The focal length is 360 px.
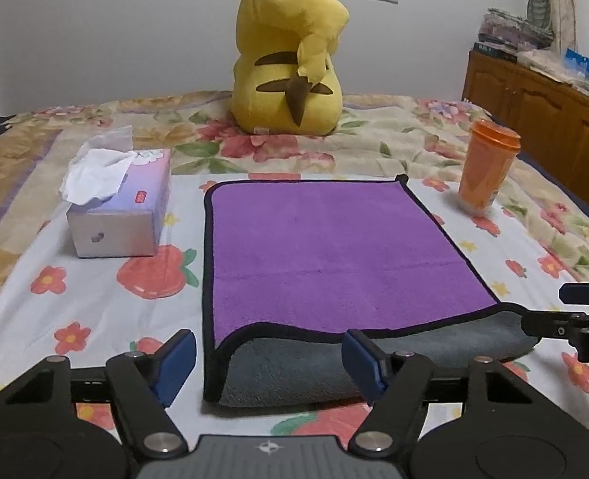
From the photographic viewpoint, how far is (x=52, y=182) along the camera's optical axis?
46.8 cm

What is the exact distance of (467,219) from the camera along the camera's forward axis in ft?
1.584

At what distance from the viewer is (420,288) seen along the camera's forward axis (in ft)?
1.114

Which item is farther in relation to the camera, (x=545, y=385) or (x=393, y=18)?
(x=393, y=18)

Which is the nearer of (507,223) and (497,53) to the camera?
(507,223)

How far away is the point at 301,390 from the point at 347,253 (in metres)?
0.184

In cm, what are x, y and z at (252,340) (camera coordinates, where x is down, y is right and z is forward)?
(6.4, -2.7, 22.0)

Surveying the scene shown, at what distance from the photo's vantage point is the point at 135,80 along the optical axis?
143.2 cm

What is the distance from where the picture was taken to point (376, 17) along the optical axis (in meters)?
1.497

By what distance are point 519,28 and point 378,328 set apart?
1.862 metres

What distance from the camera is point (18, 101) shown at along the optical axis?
1.290 metres

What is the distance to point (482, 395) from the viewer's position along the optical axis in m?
0.071

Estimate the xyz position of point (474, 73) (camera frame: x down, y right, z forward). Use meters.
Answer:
(-0.936, 1.028, 1.681)

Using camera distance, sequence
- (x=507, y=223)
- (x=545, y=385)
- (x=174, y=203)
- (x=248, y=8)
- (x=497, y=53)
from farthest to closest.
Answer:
(x=497, y=53) > (x=248, y=8) > (x=507, y=223) > (x=174, y=203) > (x=545, y=385)

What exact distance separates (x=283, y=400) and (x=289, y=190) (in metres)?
0.309

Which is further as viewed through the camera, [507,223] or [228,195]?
[507,223]

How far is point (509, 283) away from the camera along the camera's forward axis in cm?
36.8

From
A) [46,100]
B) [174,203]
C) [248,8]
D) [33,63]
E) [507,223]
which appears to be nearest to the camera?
[174,203]

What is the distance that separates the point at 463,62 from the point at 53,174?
2038mm

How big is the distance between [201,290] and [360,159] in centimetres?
42.9

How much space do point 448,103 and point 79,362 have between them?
1195 millimetres

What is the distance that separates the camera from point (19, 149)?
52.9cm

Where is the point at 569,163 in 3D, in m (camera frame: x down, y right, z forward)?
(-0.332, 1.170, 1.158)
